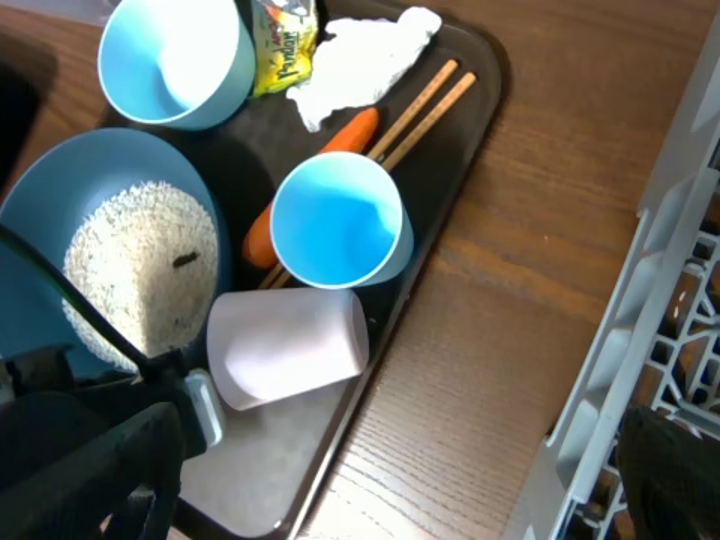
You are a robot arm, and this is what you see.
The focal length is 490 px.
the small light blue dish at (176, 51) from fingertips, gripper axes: Left by 188mm; up by 68mm; forward by 354mm
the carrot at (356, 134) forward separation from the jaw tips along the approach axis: 276mm
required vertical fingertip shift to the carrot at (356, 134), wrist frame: Up by 15mm
